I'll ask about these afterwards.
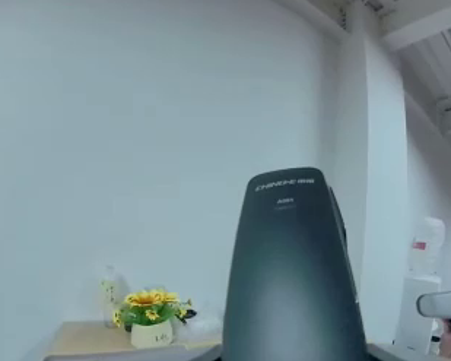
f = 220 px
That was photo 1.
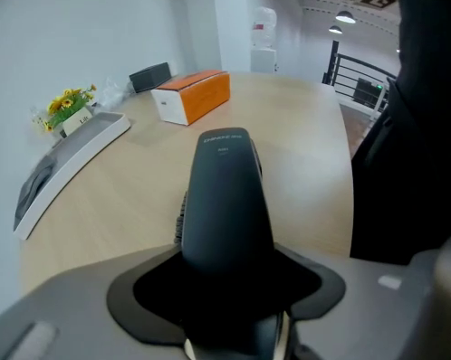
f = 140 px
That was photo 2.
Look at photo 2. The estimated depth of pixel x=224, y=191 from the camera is 4.1 inches.
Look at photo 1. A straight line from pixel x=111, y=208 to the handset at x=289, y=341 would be 34.1 inches long.
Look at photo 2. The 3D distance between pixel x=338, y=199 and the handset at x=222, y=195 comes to 5.3 inches.
